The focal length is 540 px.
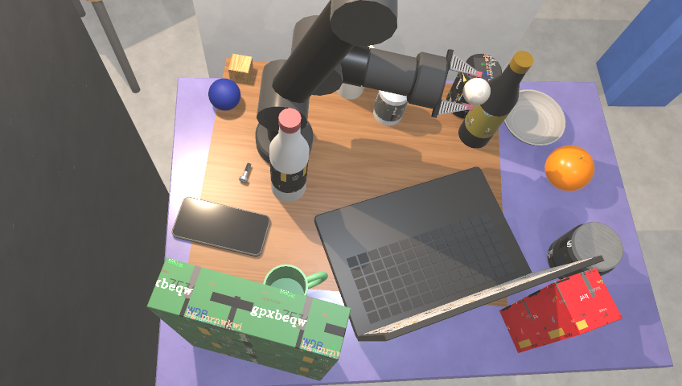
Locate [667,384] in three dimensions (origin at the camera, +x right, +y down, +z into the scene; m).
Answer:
(0.974, 0.572, 1.620)

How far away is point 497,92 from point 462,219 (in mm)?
222

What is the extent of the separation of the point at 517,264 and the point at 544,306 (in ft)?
0.56

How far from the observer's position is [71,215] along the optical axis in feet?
2.69

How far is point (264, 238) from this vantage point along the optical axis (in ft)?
2.94

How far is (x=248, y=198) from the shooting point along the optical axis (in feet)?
3.05

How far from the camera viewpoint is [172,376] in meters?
0.81

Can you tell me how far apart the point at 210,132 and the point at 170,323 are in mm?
430

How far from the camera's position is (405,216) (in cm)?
93.0

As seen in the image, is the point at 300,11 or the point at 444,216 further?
the point at 300,11

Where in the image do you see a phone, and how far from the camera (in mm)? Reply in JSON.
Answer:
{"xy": [221, 226], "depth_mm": 896}

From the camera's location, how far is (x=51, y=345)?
0.74 meters

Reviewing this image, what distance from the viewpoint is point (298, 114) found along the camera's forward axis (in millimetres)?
736

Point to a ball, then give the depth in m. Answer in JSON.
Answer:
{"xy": [224, 94], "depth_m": 0.943}

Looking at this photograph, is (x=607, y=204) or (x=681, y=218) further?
(x=681, y=218)

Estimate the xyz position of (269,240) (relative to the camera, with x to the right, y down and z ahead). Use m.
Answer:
(-0.119, 0.079, 0.903)

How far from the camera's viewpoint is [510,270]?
90.9 cm

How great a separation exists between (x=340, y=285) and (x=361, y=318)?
0.06m

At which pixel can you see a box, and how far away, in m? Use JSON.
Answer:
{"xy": [560, 311], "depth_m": 0.716}

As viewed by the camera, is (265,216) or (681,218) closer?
(265,216)
